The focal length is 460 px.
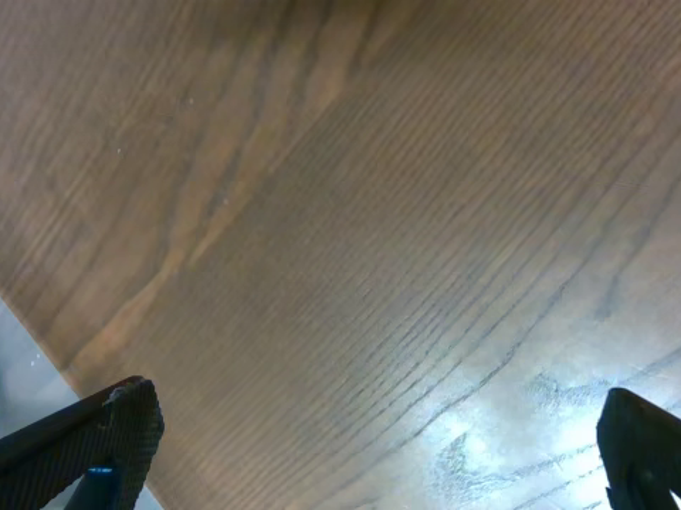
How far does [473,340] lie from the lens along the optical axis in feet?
0.818

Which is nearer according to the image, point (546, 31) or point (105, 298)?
point (546, 31)

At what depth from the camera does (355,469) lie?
283 mm

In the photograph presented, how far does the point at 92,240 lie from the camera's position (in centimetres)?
30.4

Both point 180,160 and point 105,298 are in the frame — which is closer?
point 180,160

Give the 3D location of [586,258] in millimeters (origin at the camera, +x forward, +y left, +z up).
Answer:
(226, -126, -2)

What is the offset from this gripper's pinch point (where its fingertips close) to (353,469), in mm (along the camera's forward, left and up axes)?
(188, -2, -98)

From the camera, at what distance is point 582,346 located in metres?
0.234

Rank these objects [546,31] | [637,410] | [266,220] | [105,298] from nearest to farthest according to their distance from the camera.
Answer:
1. [637,410]
2. [546,31]
3. [266,220]
4. [105,298]

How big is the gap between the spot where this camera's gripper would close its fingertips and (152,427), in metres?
0.047

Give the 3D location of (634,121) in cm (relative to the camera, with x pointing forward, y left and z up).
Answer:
(20.9, -14.1, 6.4)

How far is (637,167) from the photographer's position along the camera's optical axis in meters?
0.212

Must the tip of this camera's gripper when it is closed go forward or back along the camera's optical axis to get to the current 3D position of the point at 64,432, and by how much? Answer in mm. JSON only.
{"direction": "back", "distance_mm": 19}

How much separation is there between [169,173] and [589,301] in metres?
0.247

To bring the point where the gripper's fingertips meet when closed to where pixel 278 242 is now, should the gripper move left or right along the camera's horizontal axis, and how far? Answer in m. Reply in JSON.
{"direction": "left", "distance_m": 0.042}

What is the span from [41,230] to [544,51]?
320 millimetres

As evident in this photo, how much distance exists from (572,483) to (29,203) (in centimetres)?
37.5

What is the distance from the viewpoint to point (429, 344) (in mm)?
256

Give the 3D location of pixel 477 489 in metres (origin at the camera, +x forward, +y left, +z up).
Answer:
(0.264, -0.081, -0.138)

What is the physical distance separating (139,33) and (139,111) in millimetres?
43

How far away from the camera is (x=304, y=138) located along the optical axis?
255 millimetres

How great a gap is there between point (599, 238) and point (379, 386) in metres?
0.145

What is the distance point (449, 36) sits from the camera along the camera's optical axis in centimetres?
22.5

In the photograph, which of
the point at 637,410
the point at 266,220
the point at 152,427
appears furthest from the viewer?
the point at 266,220

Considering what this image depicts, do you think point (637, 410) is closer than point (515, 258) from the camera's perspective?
Yes

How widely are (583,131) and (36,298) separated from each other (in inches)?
13.90

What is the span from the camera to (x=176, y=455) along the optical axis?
31.7 cm
